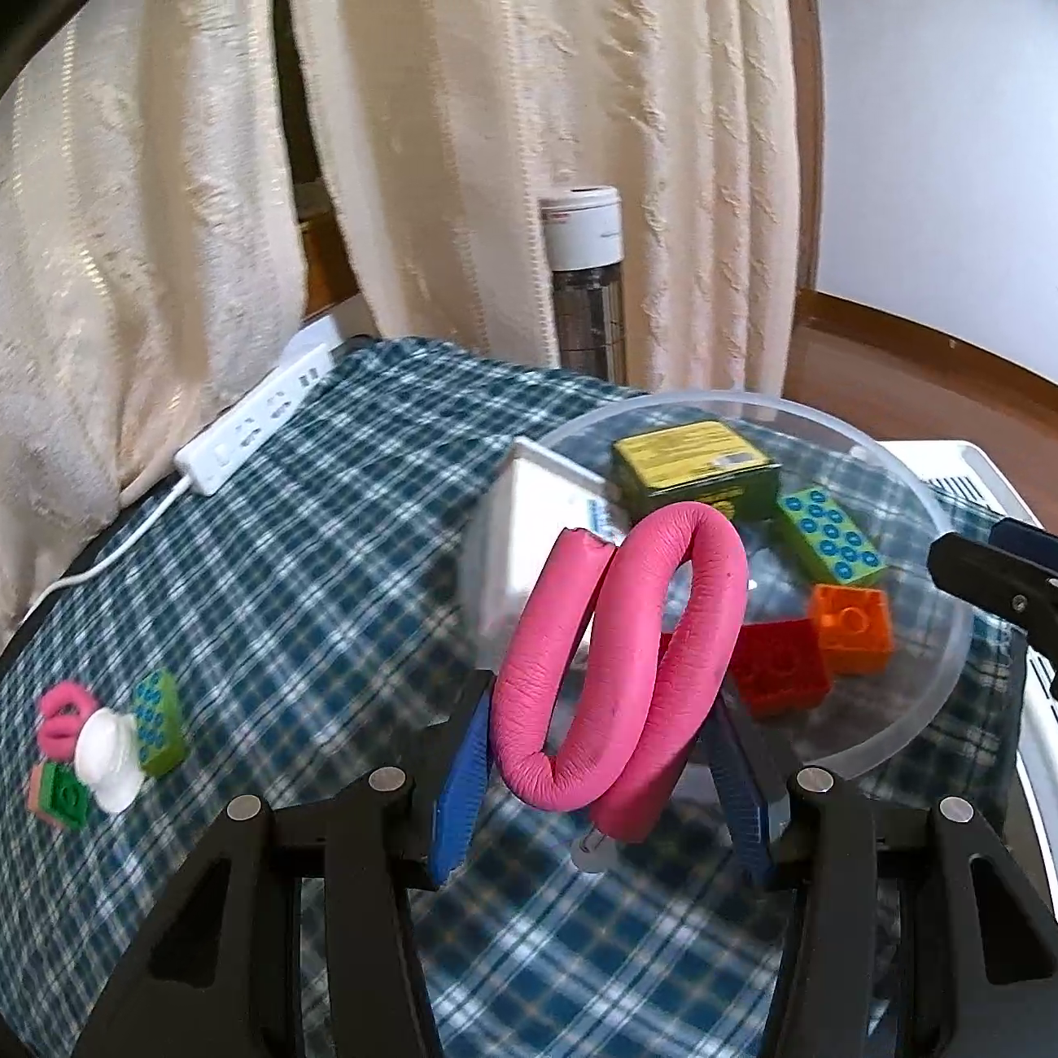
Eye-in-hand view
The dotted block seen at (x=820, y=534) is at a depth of 224 millimeters.
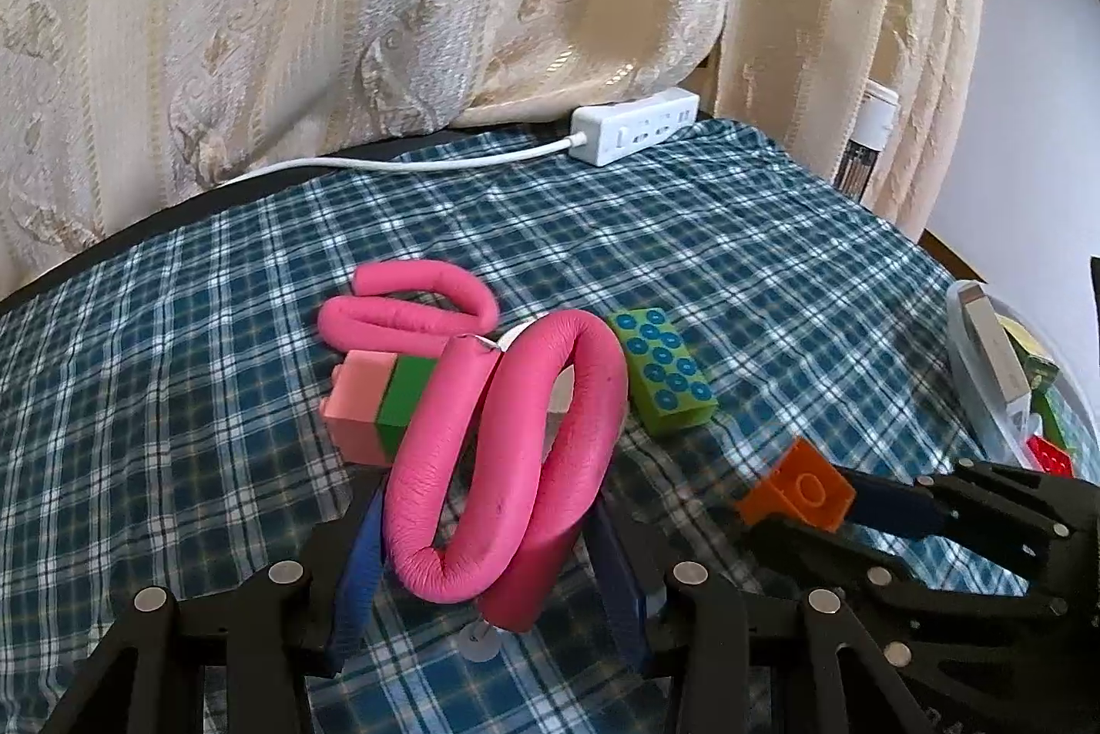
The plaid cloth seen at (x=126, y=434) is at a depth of 179 millimeters.
